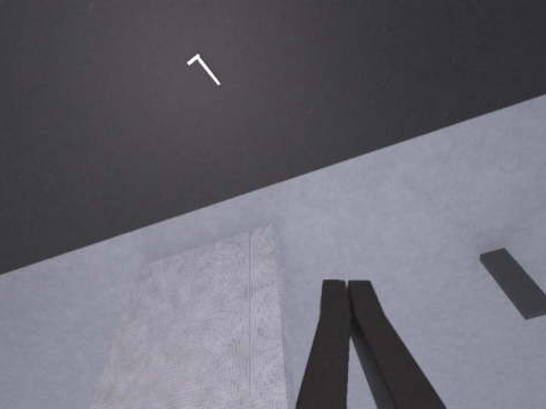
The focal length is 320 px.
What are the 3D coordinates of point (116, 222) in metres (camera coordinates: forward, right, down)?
(0.449, -0.212, 0.024)

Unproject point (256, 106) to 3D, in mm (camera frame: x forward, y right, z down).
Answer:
(361, -18, -110)

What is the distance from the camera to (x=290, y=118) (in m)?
0.372

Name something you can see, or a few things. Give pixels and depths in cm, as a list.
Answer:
- hex key (205,66): 33.0 cm

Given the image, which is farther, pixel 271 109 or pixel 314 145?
pixel 314 145

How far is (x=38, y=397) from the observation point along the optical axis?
213.9 centimetres

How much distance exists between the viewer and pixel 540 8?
1.032 feet

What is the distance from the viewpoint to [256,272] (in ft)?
3.895

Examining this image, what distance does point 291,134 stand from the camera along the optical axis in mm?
384

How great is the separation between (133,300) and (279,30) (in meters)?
1.263

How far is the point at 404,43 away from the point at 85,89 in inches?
13.12

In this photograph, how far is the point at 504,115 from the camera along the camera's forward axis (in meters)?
1.120

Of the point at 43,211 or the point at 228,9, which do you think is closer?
the point at 228,9

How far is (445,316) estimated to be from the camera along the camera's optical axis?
1.886m

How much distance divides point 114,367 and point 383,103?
1.173m

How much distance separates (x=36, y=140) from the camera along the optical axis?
14.66 inches

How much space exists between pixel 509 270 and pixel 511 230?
0.630 feet
